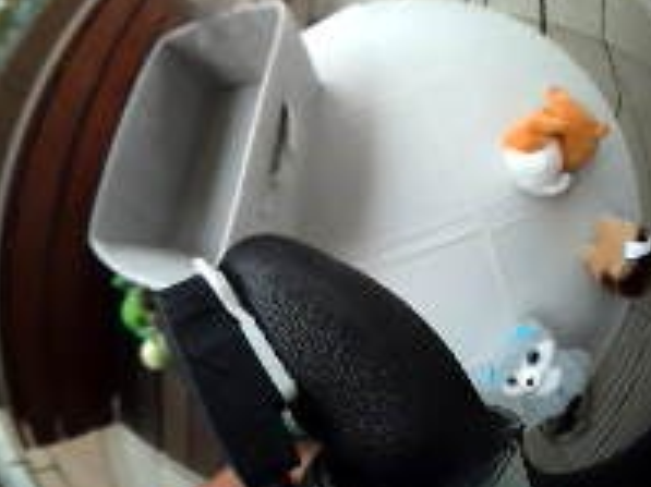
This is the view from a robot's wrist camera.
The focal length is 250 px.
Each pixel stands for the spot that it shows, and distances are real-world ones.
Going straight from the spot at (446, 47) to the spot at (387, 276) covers 0.354 meters.
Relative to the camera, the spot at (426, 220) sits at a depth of 0.340 meters.
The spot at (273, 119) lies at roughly 0.252 meters from the camera.
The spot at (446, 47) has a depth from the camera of 0.314 meters.
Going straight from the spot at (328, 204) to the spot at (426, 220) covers 0.134 meters.
